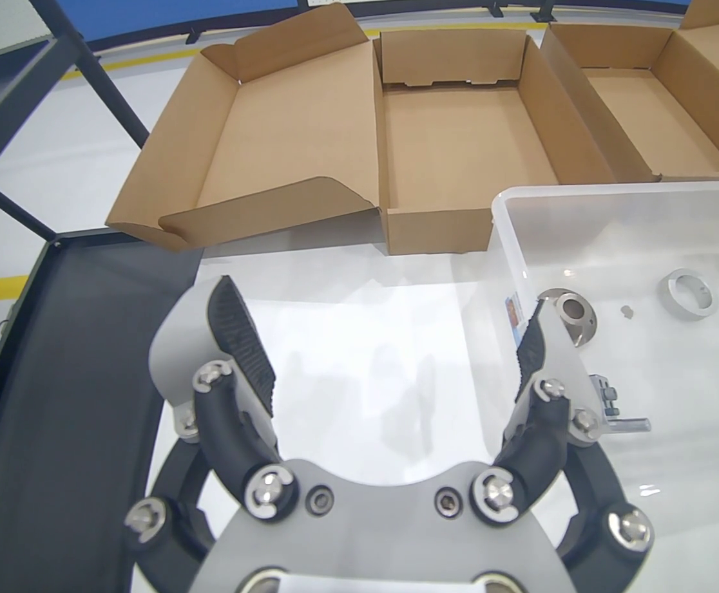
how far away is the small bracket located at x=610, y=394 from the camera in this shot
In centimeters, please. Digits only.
22.9
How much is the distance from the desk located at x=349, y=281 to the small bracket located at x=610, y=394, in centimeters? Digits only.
23.5
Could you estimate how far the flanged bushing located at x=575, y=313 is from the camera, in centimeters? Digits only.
25.7
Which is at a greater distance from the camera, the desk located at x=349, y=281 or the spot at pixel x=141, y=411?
spot at pixel x=141, y=411
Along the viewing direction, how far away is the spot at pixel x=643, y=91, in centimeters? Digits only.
40.5
